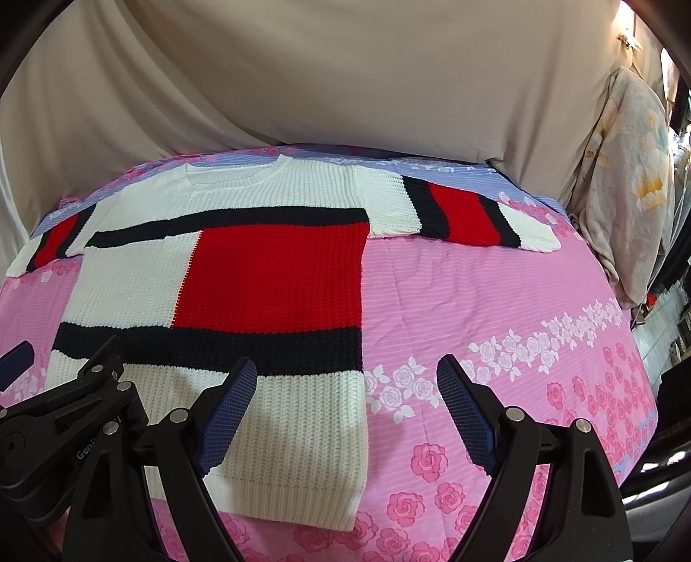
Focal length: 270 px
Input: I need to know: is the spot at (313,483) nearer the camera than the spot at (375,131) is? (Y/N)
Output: Y
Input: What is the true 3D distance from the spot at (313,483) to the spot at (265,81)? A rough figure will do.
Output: roughly 561 mm
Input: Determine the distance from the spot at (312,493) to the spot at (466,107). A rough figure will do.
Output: About 638 mm, straight-line.
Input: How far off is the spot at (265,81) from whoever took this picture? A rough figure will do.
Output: Estimated at 346 mm.
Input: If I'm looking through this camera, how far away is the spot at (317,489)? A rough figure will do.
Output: The spot at (317,489) sits about 170 mm away.
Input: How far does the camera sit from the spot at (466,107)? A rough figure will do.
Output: Approximately 404 mm.
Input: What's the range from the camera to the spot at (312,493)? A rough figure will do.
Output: Close to 167 mm.
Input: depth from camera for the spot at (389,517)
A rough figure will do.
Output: Around 161 mm.
